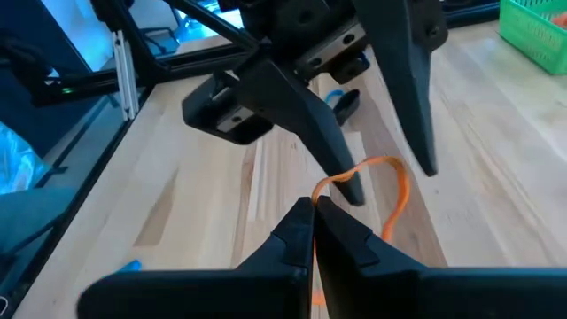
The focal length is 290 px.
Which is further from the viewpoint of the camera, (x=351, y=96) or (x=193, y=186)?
(x=351, y=96)

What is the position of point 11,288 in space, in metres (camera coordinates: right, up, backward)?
(-0.280, -0.130, -0.288)

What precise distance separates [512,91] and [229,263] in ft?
1.251

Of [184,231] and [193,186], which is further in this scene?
[193,186]

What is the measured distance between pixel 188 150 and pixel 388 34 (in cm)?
33.9

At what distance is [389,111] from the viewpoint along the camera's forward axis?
14.51 inches

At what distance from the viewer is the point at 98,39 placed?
2696mm

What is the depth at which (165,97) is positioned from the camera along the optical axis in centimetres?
51.7

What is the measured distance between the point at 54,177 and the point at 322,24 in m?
2.175

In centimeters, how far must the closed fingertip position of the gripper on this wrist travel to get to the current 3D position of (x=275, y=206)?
19.7

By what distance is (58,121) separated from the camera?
1.989m

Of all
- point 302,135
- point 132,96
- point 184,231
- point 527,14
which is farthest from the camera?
point 132,96

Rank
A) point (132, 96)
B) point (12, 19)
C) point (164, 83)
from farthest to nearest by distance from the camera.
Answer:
point (12, 19), point (164, 83), point (132, 96)

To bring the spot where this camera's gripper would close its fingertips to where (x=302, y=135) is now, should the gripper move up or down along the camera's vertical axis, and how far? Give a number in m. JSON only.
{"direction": "up", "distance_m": 0.030}

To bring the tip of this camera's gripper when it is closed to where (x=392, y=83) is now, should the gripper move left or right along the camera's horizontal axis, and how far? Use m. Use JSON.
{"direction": "right", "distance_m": 0.030}

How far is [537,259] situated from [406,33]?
21.9 centimetres

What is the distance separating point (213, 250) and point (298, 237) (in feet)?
0.769

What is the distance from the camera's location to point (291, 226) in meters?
0.077

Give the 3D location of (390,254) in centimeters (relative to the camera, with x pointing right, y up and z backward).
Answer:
(2.2, -2.1, -6.3)

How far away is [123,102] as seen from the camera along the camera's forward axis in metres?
0.492

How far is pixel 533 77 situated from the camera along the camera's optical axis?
0.355 m

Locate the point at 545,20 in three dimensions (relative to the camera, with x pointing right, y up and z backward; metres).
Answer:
(0.301, 0.163, -0.336)

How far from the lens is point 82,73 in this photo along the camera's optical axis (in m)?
0.596

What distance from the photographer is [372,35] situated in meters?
0.115

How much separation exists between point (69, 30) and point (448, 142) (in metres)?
3.060

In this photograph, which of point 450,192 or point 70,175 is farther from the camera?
point 70,175

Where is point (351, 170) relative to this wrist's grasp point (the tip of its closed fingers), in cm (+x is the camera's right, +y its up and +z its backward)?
(1.7, 1.4, -1.8)
